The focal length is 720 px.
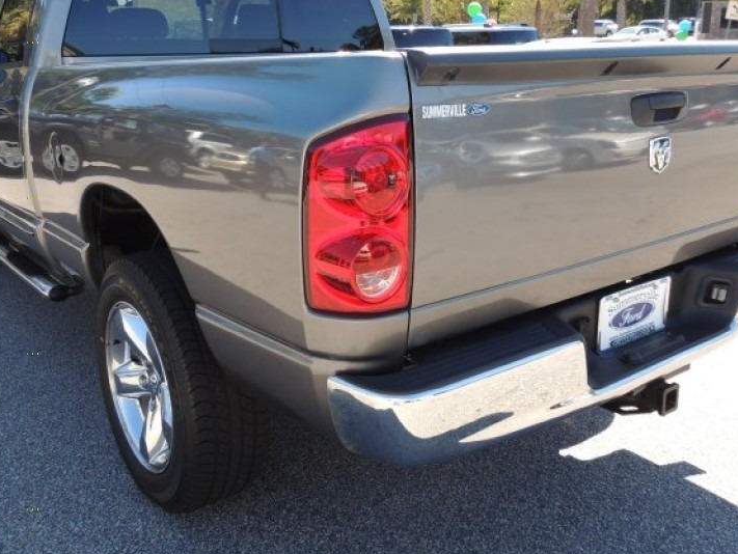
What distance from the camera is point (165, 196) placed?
84.9 inches

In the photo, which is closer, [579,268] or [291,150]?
[291,150]

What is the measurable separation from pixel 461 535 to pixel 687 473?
95 centimetres

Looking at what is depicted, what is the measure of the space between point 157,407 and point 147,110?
3.37ft

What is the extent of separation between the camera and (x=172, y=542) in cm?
240

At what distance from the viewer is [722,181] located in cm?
246

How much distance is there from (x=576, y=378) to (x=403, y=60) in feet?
3.21

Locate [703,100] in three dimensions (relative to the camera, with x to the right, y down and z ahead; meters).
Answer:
(1.06, -0.56, 2.27)

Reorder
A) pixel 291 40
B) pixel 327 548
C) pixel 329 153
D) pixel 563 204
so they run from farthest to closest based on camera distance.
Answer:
1. pixel 291 40
2. pixel 327 548
3. pixel 563 204
4. pixel 329 153

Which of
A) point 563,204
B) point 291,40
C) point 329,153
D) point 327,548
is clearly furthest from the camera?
point 291,40

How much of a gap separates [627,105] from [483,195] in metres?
0.59

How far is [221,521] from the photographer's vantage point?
2.49 metres

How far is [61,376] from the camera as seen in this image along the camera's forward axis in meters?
3.54

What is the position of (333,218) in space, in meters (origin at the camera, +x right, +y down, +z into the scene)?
(-0.08, -0.14, 1.69)

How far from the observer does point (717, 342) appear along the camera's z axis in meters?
2.35

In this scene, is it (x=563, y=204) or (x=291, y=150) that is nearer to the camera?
(x=291, y=150)

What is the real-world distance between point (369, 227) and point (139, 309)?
1.03 m

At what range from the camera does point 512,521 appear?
2500mm

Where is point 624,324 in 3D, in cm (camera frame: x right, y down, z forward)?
(81, 15, 232)

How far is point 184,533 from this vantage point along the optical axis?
243 centimetres

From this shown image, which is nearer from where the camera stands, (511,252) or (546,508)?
(511,252)

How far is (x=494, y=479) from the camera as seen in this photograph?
107 inches

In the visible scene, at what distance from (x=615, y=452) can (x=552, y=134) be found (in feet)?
5.04
